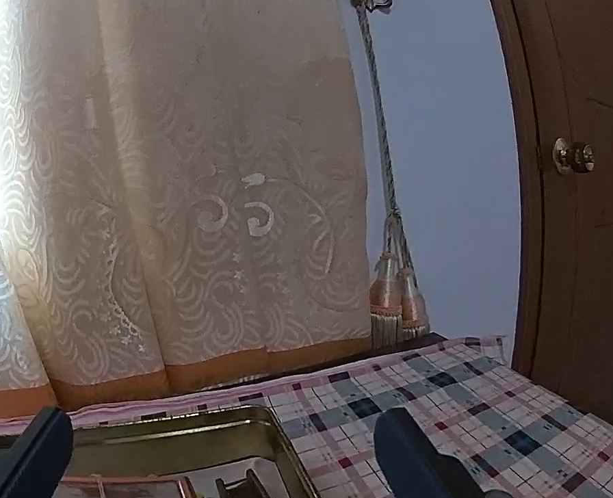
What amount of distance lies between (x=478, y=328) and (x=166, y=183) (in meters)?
0.480

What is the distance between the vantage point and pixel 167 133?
0.305 meters

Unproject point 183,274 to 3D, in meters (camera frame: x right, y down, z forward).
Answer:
(-0.101, 0.021, 0.336)

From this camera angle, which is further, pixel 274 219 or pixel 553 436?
pixel 274 219

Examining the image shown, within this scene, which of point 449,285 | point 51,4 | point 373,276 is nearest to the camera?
point 51,4

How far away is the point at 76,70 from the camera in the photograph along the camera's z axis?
0.883 feet

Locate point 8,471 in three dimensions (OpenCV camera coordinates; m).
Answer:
(-0.059, 0.045, 0.060)

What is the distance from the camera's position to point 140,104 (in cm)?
29.3

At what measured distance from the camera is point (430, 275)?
514 mm

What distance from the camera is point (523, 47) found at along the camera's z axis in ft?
1.879

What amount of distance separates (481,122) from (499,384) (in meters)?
0.360

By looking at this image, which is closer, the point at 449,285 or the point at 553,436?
the point at 553,436

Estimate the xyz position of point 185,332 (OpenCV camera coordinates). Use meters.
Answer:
(-0.105, 0.072, 0.349)

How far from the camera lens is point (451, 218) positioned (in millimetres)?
522

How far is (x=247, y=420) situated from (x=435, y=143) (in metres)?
0.402

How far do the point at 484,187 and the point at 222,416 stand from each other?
1.551 feet

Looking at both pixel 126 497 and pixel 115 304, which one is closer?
pixel 126 497

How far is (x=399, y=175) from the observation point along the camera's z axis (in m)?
0.475

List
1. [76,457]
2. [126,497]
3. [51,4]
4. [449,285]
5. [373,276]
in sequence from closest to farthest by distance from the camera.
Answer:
[126,497] → [76,457] → [51,4] → [373,276] → [449,285]

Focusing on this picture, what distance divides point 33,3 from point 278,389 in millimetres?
395

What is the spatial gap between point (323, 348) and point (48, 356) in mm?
261

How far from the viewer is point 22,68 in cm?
26.2

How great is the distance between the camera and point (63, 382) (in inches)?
12.43
